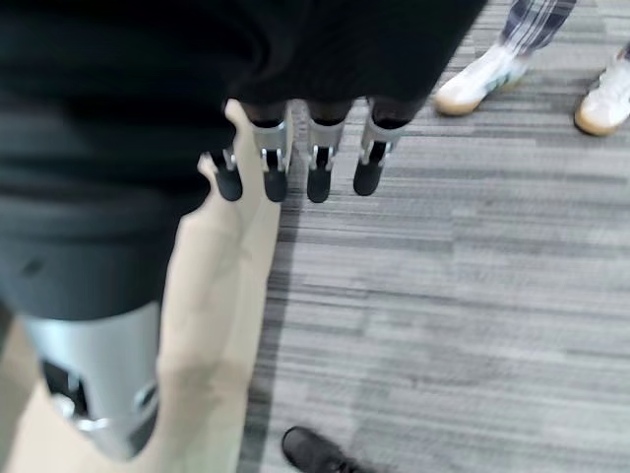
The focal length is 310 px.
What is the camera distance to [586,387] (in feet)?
1.82

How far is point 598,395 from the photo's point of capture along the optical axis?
21.50 inches

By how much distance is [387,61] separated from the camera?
0.225 feet

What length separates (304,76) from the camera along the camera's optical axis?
7.0 cm

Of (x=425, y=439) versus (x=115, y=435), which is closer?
(x=115, y=435)

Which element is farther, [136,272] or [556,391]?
[556,391]

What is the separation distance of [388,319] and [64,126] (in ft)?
2.17

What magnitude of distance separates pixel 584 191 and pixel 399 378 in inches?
22.79

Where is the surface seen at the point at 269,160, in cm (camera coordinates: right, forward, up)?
(-1.6, 15.7, 4.6)

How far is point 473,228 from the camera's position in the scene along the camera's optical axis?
69.3 centimetres

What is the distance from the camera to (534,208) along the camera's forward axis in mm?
687

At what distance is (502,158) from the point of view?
746mm

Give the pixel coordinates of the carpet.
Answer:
(473, 296)

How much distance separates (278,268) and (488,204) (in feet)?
1.65

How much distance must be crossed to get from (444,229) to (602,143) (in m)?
0.42

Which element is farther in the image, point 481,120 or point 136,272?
point 481,120

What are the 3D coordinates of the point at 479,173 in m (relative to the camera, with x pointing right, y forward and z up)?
(0.427, 0.740, 0.184)

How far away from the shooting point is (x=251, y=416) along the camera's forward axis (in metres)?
0.63
